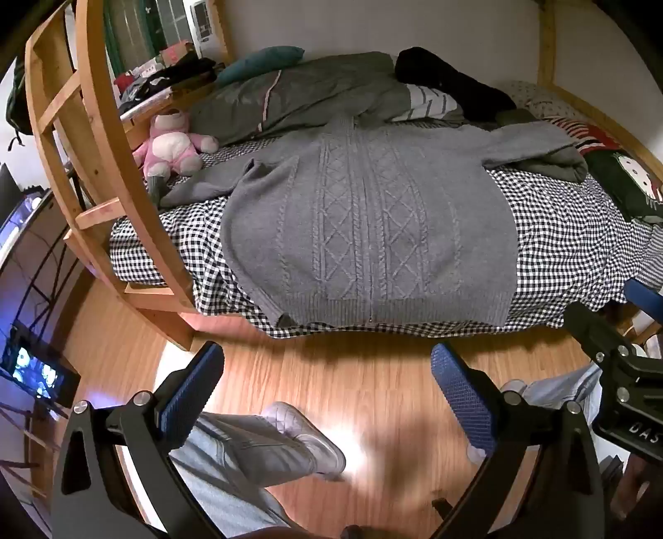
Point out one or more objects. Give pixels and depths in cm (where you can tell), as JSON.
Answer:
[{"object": "pink plush toy", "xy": [172, 145], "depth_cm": 57.7}, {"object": "wooden ladder", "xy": [83, 125]}, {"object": "wooden floor", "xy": [365, 365], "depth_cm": 72.9}, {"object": "checked sheet", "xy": [572, 257]}, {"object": "grey cable-knit cardigan", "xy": [369, 232]}]

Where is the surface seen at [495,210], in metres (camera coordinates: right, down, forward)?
(0.312, -0.119, 0.391)

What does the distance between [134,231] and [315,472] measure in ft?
2.465

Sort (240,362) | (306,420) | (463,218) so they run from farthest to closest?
(240,362) > (306,420) > (463,218)

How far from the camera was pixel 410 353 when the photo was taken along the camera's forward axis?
0.729m

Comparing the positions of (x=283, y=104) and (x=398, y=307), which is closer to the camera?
(x=398, y=307)

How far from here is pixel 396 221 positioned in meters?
0.406

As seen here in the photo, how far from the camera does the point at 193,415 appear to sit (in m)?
0.076

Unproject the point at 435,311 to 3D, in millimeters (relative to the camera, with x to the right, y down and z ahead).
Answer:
(180, 63, 400)

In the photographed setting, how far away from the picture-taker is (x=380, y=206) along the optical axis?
16.37 inches

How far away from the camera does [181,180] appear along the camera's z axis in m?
0.602

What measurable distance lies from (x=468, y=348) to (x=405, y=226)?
0.531 m

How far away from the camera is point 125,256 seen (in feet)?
1.469

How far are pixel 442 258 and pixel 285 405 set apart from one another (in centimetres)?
56.9

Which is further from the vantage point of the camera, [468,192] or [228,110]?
[228,110]

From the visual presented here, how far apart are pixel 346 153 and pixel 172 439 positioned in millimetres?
595

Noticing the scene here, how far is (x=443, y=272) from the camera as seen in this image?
1.273 ft

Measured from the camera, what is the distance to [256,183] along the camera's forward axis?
1.474 feet
